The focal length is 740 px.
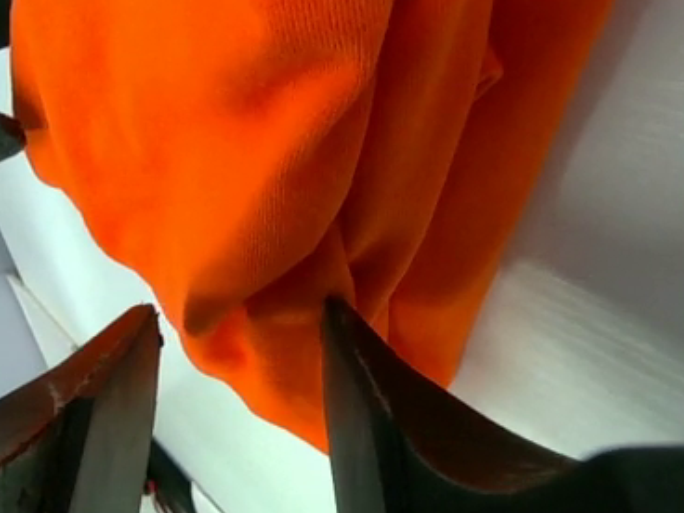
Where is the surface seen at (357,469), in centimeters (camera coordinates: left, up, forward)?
(-0.2, -2.7, 9.5)

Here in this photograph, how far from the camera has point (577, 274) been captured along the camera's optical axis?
142 mm

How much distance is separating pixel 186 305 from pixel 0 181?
0.51 meters

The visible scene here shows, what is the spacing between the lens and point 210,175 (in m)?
0.12

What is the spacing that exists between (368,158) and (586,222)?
0.05 metres

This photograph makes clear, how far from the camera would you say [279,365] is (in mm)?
154

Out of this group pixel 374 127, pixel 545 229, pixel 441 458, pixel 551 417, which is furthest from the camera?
pixel 551 417

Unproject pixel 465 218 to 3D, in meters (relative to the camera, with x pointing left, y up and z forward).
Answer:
(-0.023, 0.007, 0.139)

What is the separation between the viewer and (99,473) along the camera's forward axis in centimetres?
9.3

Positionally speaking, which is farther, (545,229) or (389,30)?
(545,229)

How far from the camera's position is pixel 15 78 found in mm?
188

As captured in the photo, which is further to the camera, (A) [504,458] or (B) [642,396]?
(B) [642,396]

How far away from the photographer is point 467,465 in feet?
0.24

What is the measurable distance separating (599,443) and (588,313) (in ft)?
0.11

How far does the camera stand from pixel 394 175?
0.12 m

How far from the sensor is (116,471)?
103 mm

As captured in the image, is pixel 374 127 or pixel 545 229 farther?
pixel 545 229

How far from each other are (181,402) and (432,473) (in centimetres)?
39.1

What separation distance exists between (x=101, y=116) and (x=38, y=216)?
0.41m

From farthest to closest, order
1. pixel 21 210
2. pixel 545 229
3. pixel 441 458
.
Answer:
pixel 21 210 > pixel 545 229 > pixel 441 458

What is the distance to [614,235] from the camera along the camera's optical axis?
0.13 m

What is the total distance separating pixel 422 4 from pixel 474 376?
114mm

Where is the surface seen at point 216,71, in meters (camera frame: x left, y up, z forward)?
(0.018, 0.026, 0.101)
